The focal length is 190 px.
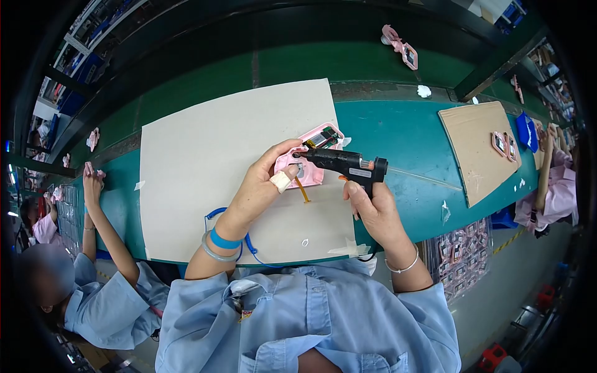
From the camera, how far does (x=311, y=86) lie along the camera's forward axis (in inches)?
14.23

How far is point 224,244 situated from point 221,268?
0.05 m

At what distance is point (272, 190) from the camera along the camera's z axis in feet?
0.82

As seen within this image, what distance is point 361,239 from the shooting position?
329mm

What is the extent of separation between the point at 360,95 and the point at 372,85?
0.04 m

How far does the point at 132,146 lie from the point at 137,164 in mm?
75

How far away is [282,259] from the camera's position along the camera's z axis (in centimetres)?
32.8

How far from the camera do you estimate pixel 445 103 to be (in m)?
0.35

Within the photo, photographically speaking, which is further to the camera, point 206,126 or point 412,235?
point 206,126

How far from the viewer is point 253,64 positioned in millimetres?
398

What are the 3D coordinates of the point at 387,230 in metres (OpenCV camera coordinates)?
(0.116, 0.066, 0.231)

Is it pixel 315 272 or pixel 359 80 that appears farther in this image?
pixel 359 80

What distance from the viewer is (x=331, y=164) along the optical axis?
248 millimetres

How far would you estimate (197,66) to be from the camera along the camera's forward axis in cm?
41.1

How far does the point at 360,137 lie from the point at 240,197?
0.813 ft

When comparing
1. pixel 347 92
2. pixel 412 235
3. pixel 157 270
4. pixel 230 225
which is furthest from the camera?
pixel 157 270

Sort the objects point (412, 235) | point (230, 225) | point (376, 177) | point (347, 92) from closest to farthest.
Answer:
1. point (376, 177)
2. point (230, 225)
3. point (412, 235)
4. point (347, 92)

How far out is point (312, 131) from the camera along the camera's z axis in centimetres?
34.6

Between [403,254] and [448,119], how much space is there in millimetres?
335

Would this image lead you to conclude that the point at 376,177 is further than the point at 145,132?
No

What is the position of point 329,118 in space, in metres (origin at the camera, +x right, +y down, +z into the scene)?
(0.057, -0.122, 0.356)

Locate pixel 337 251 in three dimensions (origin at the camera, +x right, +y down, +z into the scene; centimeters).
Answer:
(6.8, 12.8, 32.8)

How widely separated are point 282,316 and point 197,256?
18.0 centimetres
